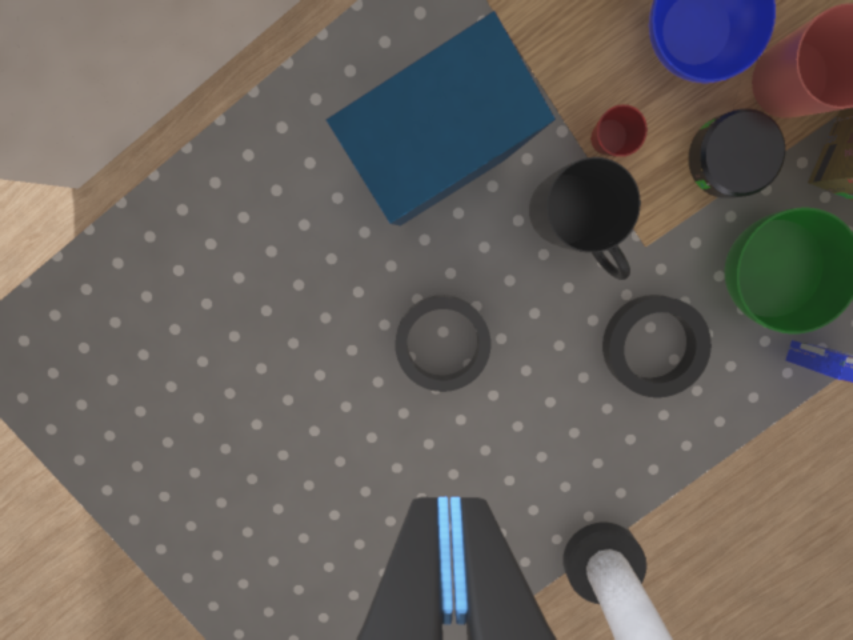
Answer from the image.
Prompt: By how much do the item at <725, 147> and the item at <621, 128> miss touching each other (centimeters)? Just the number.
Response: 6.2

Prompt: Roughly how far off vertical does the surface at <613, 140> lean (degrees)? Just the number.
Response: 90

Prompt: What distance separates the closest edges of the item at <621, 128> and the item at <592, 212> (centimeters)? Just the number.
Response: 1.9

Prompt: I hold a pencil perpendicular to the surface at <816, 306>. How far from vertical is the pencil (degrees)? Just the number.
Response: 73

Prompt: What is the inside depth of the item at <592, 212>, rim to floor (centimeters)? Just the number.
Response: 10.7

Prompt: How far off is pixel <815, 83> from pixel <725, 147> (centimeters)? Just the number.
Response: 12.6

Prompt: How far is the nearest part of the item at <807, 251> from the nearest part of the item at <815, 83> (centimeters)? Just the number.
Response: 8.8

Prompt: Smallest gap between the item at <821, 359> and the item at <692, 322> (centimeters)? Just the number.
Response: 9.5

